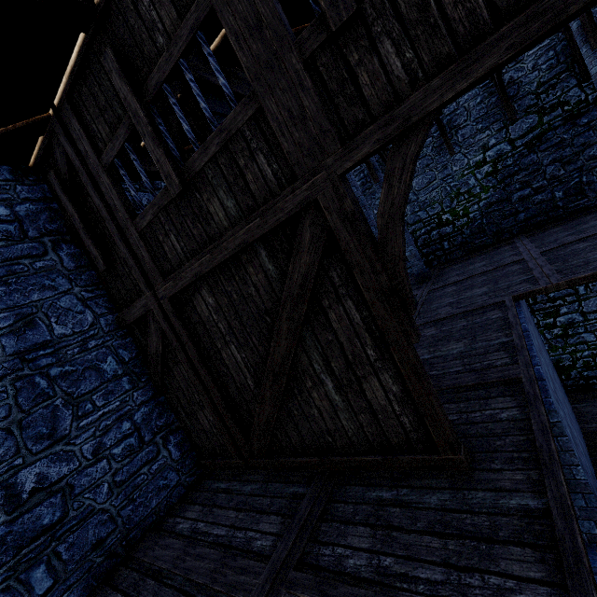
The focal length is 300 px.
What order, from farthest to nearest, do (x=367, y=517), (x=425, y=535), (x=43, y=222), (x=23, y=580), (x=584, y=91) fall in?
1. (x=584, y=91)
2. (x=43, y=222)
3. (x=23, y=580)
4. (x=367, y=517)
5. (x=425, y=535)

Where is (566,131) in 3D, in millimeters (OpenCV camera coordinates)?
(8949, -5587, 9961)

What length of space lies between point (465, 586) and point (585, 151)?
1312cm

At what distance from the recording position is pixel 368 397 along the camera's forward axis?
3.13 metres

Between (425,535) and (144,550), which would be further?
(144,550)

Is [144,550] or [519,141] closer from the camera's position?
[144,550]

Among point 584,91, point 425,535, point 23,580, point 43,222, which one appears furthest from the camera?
point 584,91

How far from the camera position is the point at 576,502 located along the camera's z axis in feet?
11.3

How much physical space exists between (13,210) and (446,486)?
674 cm

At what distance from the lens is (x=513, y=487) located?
253 cm

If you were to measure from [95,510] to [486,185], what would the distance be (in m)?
14.5

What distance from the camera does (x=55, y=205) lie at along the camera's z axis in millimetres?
4984

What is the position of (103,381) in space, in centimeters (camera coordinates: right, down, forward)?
(-305, 129, 466)

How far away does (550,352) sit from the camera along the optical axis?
40.3 ft

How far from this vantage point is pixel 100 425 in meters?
4.45

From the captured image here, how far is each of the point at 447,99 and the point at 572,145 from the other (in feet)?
39.3

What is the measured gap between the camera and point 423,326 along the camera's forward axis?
7.01 metres

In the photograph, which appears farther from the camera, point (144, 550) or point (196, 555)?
point (144, 550)

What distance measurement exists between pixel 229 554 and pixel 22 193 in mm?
5878

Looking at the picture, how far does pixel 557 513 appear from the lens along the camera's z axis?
2172 mm

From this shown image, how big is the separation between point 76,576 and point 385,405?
446 centimetres

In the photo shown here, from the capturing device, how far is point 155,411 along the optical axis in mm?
5090

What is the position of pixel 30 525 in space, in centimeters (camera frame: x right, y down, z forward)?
(-324, 274, 361)
